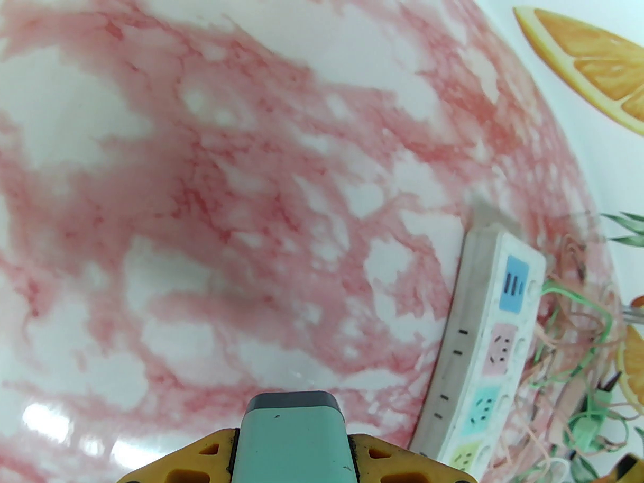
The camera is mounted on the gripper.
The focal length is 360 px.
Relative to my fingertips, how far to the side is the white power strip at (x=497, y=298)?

Around 12.9cm to the right.

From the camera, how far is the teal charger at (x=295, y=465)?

About 6.4cm.

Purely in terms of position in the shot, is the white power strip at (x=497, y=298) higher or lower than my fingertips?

The white power strip at (x=497, y=298) is higher in the shot.

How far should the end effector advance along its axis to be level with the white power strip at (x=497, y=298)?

9.2cm ahead.

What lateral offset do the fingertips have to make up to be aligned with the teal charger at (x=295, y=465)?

It's 0.4cm to the right.

